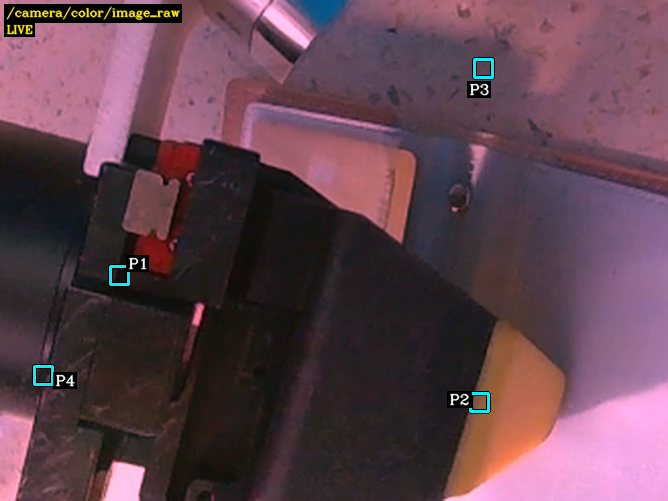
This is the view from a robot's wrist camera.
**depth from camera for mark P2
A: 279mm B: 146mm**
B

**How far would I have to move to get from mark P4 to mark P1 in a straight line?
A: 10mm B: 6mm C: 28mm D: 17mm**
C

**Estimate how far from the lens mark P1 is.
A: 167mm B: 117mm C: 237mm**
B

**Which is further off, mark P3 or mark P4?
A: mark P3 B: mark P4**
A

